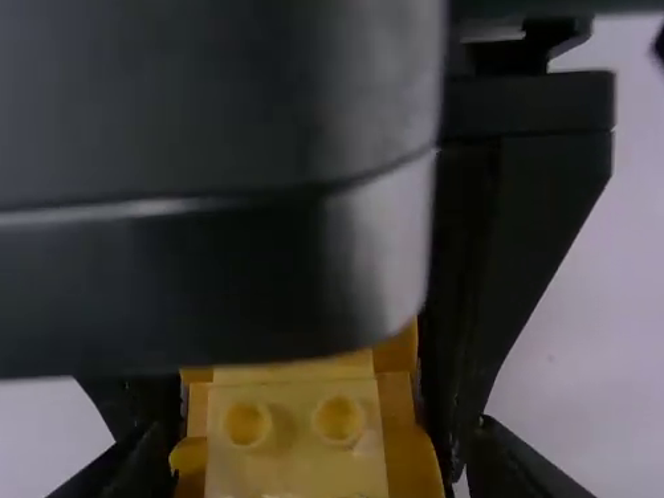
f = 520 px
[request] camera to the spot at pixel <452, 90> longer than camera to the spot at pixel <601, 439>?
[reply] nope
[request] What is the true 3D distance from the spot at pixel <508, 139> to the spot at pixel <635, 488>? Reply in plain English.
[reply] Going straight from the spot at pixel <508, 139> to the spot at pixel <635, 488> covers 100mm.
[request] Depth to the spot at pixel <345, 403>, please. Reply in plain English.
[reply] The range from the camera to the spot at pixel <345, 403> is 99mm.
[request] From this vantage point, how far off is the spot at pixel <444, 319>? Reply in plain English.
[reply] Looking through the camera, the spot at pixel <444, 319> is about 105mm away.
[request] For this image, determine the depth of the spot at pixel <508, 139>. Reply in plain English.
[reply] From the look of it, the spot at pixel <508, 139> is 79mm from the camera.
